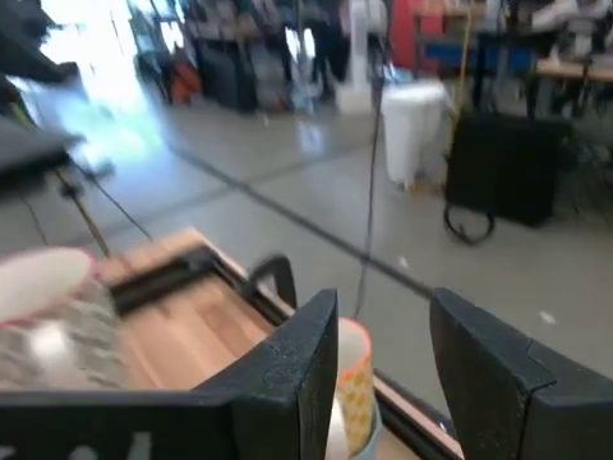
- From the wrist cam's point of view, where is the patterned mug at column 32, row 313 relative to the gripper's aim, horizontally and vertically?
(a) left by 20.6 cm, then down by 8.1 cm
(b) right by 20.6 cm, then down by 8.1 cm
(c) right by 20.6 cm, then up by 8.1 cm
(d) left by 20.6 cm, then up by 8.1 cm
- (a)
- Would the gripper still be short of the patterned mug at column 32, row 313 after advancing 23 cm in the direction it points?
(a) Yes
(b) No
- (b)
